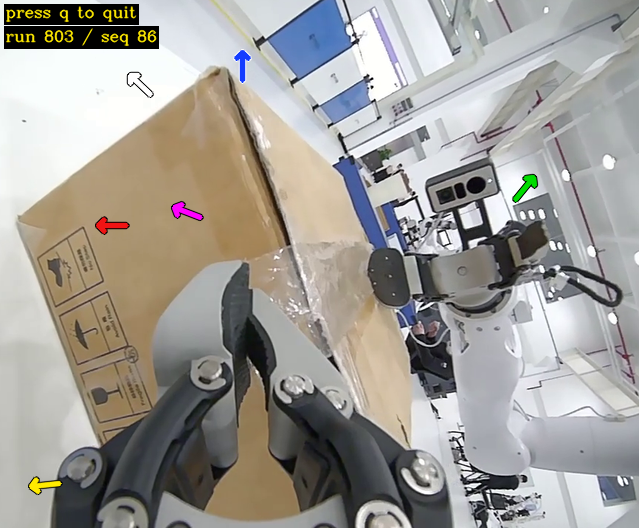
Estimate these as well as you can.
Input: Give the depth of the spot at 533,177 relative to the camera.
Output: 779.8cm
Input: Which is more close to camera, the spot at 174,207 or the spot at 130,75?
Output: the spot at 174,207
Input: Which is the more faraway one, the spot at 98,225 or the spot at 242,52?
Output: the spot at 242,52
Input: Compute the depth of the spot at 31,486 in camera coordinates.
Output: 14.5cm
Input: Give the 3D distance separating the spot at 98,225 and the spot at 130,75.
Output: 30.9cm
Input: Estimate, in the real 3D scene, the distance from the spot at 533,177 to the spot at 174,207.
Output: 886.6cm
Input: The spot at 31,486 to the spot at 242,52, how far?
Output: 432.9cm
